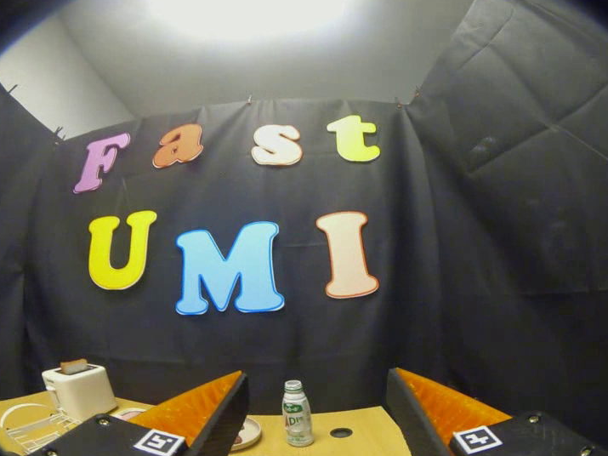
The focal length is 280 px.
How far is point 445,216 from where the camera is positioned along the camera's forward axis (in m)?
0.824

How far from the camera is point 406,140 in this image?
3.440 ft

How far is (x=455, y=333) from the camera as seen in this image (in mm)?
680

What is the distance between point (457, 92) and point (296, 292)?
0.949m

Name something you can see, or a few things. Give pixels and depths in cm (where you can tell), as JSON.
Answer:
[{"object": "small plastic bottle", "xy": [297, 413], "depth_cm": 44.7}, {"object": "white toaster", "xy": [79, 390]}, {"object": "white wire dish rack", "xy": [35, 428]}, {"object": "plate", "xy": [247, 433], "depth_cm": 49.4}]

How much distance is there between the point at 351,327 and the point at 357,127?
93.1 cm

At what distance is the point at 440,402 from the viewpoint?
0.087 m

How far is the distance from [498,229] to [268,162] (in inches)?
32.12

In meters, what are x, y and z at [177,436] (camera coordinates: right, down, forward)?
(-0.045, 0.077, 0.060)

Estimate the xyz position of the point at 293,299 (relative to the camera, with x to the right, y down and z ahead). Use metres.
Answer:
(-0.032, 0.243, 0.811)

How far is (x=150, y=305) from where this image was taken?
78.8 cm

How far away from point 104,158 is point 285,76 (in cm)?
158.9

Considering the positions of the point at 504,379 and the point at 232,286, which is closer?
the point at 504,379

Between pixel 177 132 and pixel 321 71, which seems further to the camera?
pixel 321 71

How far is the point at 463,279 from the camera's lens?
2.288 feet

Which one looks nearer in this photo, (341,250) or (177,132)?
(341,250)

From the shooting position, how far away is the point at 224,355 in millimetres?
735

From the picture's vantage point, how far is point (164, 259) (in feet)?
2.807
